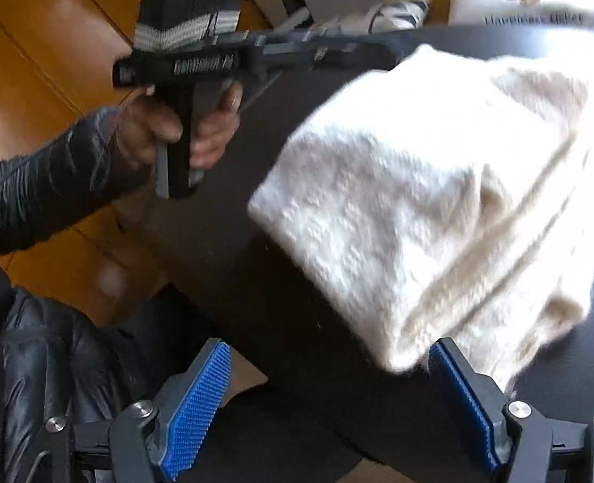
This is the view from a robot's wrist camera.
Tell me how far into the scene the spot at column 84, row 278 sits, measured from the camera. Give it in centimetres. 120.5
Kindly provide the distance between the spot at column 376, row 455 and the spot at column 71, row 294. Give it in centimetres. 142.7
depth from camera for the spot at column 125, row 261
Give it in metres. 1.341
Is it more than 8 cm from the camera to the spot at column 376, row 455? yes
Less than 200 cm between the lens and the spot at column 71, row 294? yes
